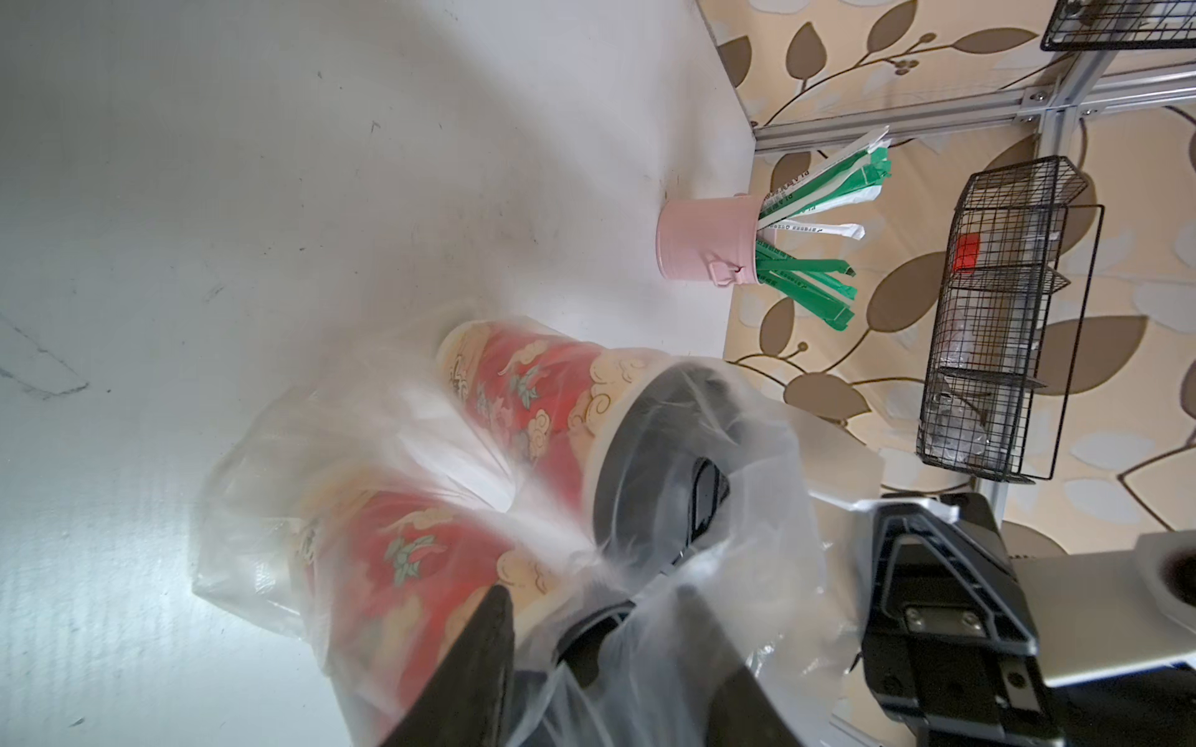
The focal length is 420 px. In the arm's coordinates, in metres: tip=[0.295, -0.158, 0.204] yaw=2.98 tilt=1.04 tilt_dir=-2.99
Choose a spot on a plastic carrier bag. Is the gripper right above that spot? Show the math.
Plastic carrier bag: at (367, 543)
Where the gripper would land: (255, 446)
Gap right in the picture ≈ 0.006 m
Gap up in the picture ≈ -0.024 m
Picture right, in the arm's axes = (cos(yaw), sin(yaw)) = (cos(2.98), sin(2.98)) = (-0.987, 0.161)
Picture up, in the arm's axes = (-sin(yaw), cos(yaw)) = (-0.161, -0.987)
Move = gap right × picture right + gap up × picture up = 0.006 × (-0.987, 0.161) + (-0.024) × (-0.161, -0.987) = (-0.002, 0.025) m
Target = tip + move = (0.295, -0.158) + (-0.002, 0.025) = (0.293, -0.133) m
Distance to move = √((-0.002)² + 0.025²) = 0.025 m
Lined up (within 0.02 m)? 0.025 ≥ 0.02, so no
